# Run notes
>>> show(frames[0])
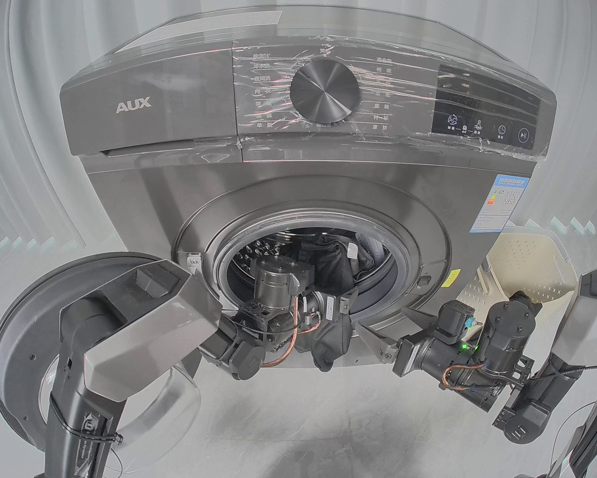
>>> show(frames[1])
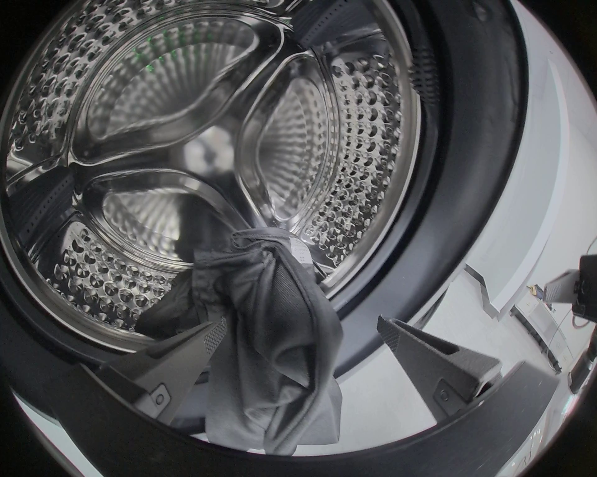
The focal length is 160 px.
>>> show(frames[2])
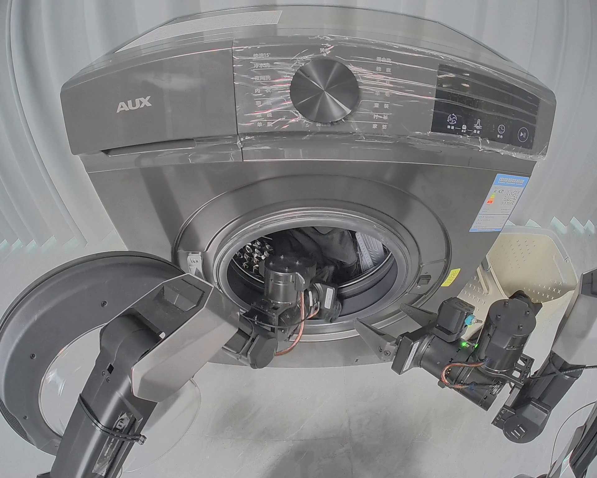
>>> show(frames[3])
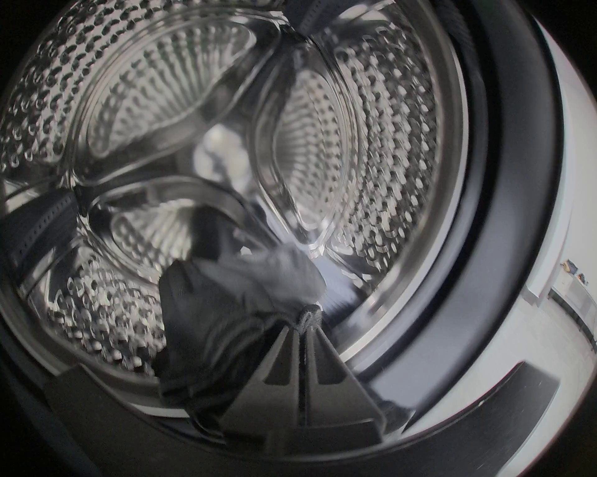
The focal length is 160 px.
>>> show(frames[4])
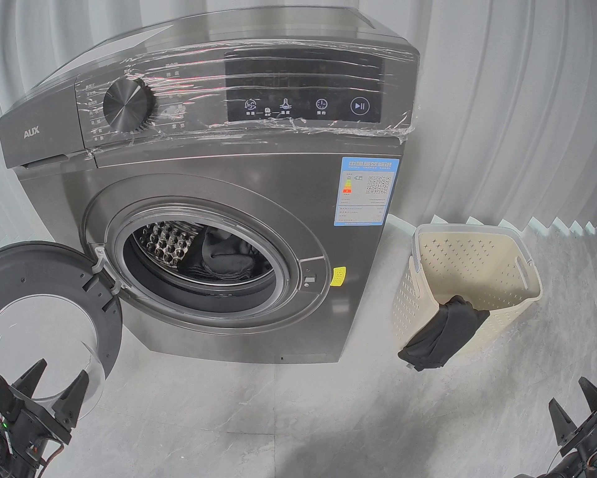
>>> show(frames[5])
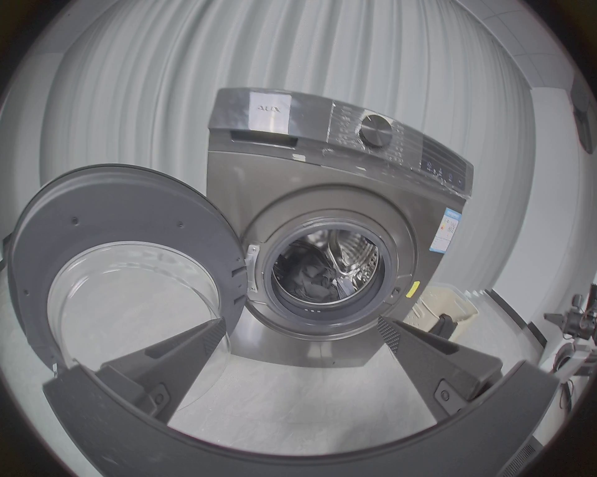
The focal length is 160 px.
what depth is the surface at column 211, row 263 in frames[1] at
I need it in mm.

Along the camera's viewing axis, the surface at column 211, row 263 in frames[1] is 156 mm out.

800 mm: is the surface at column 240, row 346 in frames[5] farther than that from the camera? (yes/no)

no

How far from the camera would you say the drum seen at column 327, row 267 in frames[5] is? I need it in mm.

The drum seen at column 327, row 267 in frames[5] lies at roughly 674 mm from the camera.

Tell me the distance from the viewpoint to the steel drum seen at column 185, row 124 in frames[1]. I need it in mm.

The camera is separated from the steel drum seen at column 185, row 124 in frames[1] by 168 mm.

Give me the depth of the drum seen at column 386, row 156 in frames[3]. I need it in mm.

The z-distance from the camera to the drum seen at column 386, row 156 in frames[3] is 237 mm.

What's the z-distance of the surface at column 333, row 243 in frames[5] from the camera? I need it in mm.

From where the picture was taken, the surface at column 333, row 243 in frames[5] is about 648 mm away.

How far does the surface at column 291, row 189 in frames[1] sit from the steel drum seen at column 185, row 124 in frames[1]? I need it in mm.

The straight-line distance between the steel drum seen at column 185, row 124 in frames[1] and the surface at column 291, row 189 in frames[1] is 233 mm.

